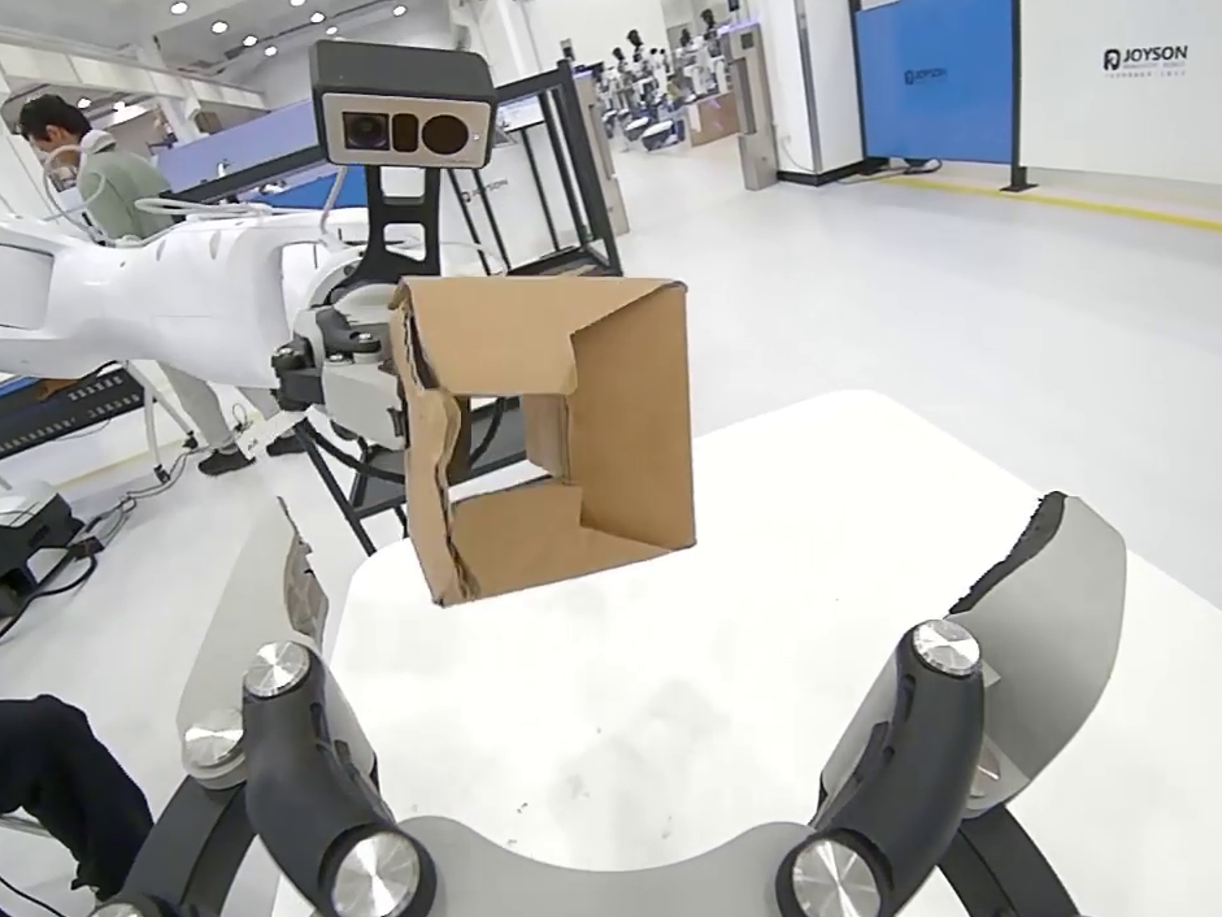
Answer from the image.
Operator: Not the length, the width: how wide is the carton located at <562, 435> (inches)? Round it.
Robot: 3in
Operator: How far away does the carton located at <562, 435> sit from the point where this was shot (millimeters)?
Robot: 178mm
